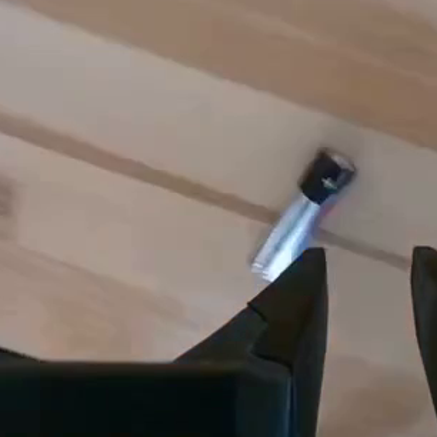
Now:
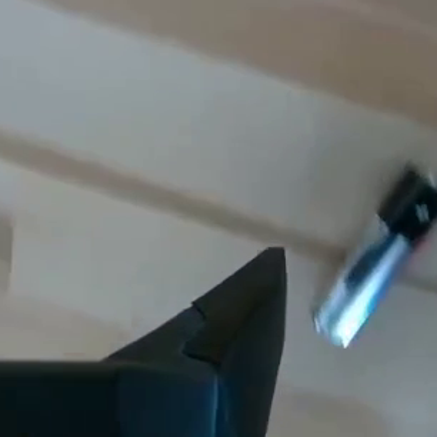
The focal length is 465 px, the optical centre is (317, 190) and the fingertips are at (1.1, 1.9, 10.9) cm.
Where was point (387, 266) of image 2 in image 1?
[305, 224]
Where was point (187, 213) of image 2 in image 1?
[164, 184]
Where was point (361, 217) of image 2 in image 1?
[288, 189]
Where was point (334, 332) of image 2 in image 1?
[267, 273]
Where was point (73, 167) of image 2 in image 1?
[71, 146]
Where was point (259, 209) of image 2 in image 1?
[214, 179]
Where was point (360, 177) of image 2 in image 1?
[287, 158]
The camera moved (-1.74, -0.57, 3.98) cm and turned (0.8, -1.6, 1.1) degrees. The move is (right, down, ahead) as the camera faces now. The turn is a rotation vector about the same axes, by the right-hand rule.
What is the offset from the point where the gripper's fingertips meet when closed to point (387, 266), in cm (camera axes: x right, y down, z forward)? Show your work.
Match in image 1: (305, 224)
Lens distortion: small
Corrected for the turn = (305, 224) rotated by (-0.8, 1.6, -1.1) degrees = (319, 231)
Shift in x = 319 - 387 = -68 px
Pixels from centre = 319 - 317 = 2 px
Depth = (focal length · move right - pixels from centre · move ahead) / shift = (465 · (-1.74) - 2 · 3.98) / (-68) = (-809.1 - 7.96) / (-68) = -817.06 / (-68) = 12.0 cm
Right of the camera = (x - centre x) · depth / focal length = (387 - 317) · 12.0 / 465 = 1.8 cm
Down from the camera = (y - centre y) · depth / focal length = (266 - 190) · 12.0 / 465 = 2.0 cm
From the fingertips = (right, down, depth) - fingertips = (1.8, 2.0, 12.0) - (1.1, 1.9, 10.9) = (0.7, 0.1, 1.1) cm
Would the fingertips close on that exact spot? maybe
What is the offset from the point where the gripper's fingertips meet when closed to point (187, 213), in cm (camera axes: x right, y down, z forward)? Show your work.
Match in image 1: (164, 184)
Lens distortion: small
Corrected for the turn = (164, 184) rotated by (-0.8, 1.6, -1.1) degrees = (178, 193)
Shift in y = 193 - 213 = -20 px
Pixels from centre = 193 - 190 = 3 px
Depth = (focal length · move down - pixels from centre · move ahead) / shift = (465 · (-0.57) - 3 · 3.98) / (-20) = (-265.05 - 11.94) / (-20) = -276.99 / (-20) = 13.8 cm
Right of the camera = (x - centre x) · depth / focal length = (187 - 317) · 13.8 / 465 = -3.9 cm
Down from the camera = (y - centre y) · depth / focal length = (213 - 190) · 13.8 / 465 = 0.7 cm
From the fingertips = (right, down, depth) - fingertips = (-3.9, 0.7, 13.8) - (1.1, 1.9, 10.9) = (-5.0, -1.2, 2.9) cm
Would the fingertips close on that exact spot? no
